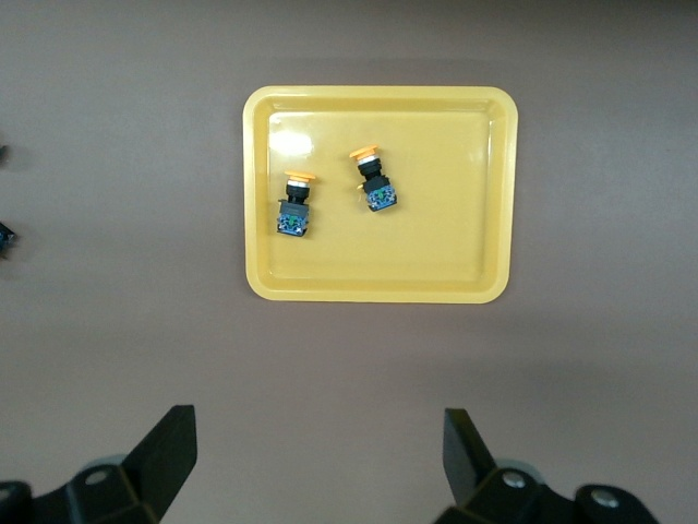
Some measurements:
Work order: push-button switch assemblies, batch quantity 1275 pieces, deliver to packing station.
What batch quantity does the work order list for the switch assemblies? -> The work order lists a batch quantity of 1275 pieces.
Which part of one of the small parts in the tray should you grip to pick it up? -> Its dark middle section, gently.
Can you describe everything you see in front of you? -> A shallow yellow tray sits on a plain grey surface, holding two small parts with orange-yellow caps, dark bodies and blue ends. More dark objects are partly visible at the left edge. Two black gripper fingers reach in from the bottom of the view.
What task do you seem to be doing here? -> I seem to be sorting small parts into or out of a tray.
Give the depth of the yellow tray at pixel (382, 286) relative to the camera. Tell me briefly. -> That's 56.0 centimetres.
